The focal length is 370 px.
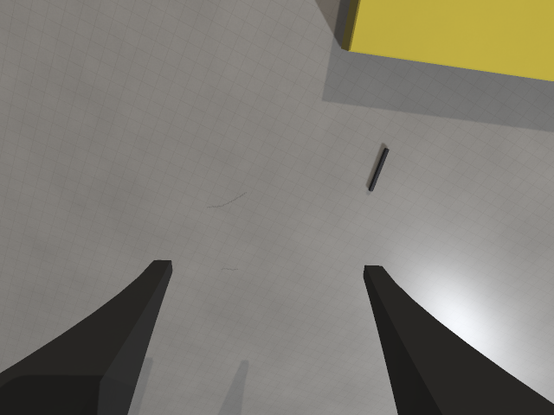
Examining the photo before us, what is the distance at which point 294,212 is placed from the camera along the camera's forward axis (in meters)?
0.260

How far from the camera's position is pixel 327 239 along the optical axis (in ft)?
0.889

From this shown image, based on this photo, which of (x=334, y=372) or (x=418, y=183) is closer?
(x=418, y=183)

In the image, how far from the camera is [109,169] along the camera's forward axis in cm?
24.3

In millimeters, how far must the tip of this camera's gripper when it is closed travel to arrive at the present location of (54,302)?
238

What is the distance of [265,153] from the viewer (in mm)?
241

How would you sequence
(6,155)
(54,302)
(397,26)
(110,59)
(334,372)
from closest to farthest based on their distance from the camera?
(397,26) → (110,59) → (6,155) → (54,302) → (334,372)

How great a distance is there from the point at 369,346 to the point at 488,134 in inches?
7.63

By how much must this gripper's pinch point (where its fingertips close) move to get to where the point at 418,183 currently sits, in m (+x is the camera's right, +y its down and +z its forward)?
(0.099, -0.038, 0.120)

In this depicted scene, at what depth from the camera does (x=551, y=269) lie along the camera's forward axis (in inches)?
11.35

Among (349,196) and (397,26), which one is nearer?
(397,26)

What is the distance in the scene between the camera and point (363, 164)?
0.246m

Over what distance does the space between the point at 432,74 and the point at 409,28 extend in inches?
1.69

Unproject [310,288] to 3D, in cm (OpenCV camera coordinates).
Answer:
(2.6, 6.3, 29.1)

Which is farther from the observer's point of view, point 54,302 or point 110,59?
point 54,302

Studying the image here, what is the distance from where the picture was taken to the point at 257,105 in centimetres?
22.7

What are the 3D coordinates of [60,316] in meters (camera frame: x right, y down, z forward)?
(-0.173, 0.087, 0.297)

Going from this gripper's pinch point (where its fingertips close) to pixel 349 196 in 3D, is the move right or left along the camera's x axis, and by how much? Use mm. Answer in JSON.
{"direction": "right", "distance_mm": 53}

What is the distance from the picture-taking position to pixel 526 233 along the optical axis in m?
0.273

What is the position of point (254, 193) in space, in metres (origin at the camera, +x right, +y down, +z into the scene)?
(-0.015, -0.010, 0.253)

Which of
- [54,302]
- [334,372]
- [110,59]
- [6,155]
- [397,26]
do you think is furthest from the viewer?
[334,372]

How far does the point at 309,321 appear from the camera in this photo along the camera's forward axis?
1.003 feet

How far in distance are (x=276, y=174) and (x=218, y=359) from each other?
179 mm

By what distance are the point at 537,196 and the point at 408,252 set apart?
0.095 meters

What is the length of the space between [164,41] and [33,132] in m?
0.102

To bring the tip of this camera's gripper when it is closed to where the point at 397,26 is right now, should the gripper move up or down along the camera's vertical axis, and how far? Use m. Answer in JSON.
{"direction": "up", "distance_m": 0.113}

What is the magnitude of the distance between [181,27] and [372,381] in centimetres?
32.4
